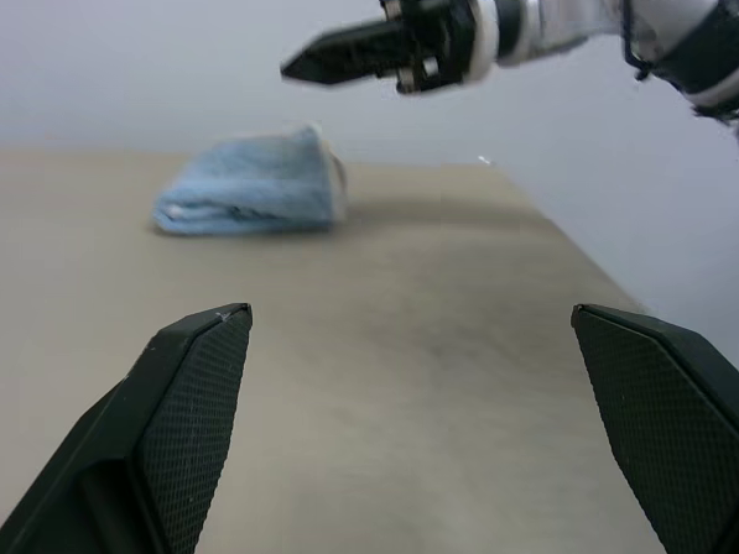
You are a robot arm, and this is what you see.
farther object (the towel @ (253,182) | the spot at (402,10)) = The towel @ (253,182).
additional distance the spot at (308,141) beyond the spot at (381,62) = 9.0 centimetres.
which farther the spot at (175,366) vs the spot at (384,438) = The spot at (384,438).
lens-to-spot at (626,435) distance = 8.4 centimetres.
